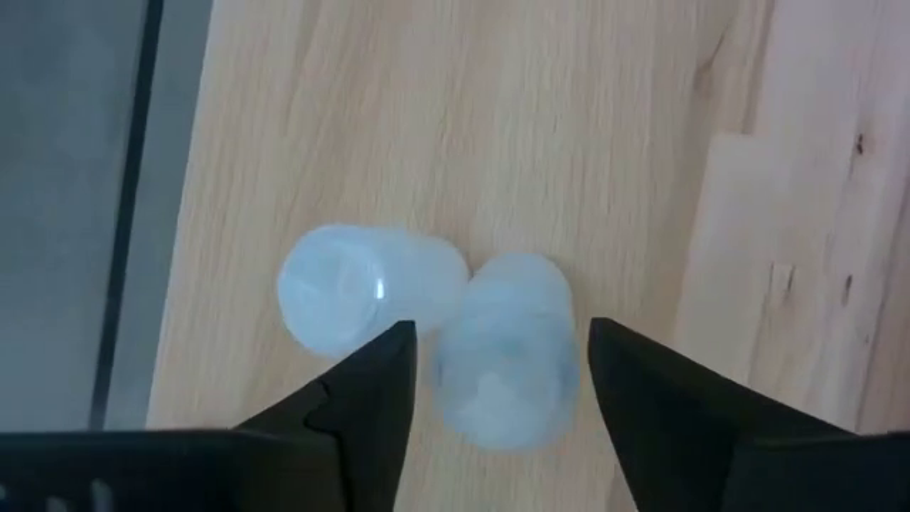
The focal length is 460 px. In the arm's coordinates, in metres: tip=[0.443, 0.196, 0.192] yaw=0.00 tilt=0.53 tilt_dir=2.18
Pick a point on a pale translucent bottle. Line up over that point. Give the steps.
Pale translucent bottle: pixel (367, 278)
Spot straight below the gripper: (534, 328)
Offset right in the image ≈ -0.034 m
Offset up in the image ≈ 0.015 m
Image right, in the arm's axes = (cos(yaw), sin(yaw)) = (cos(0.00), sin(0.00)) = (1.000, 0.000)
Image up, in the arm's axes = (-sin(yaw), cos(yaw)) = (0.000, 1.000)
Move = offset right × image right + offset up × image up = -0.034 × (1.000, 0.000) + 0.015 × (0.000, 1.000) = (-0.034, 0.015) m
New position = tip + move = (0.443, 0.196) + (-0.034, 0.015) = (0.409, 0.211) m
Distance to move = √((-0.034)² + 0.015²) = 0.037 m
Lined up already (within 0.02 m)? 0.037 ≥ 0.02, so no
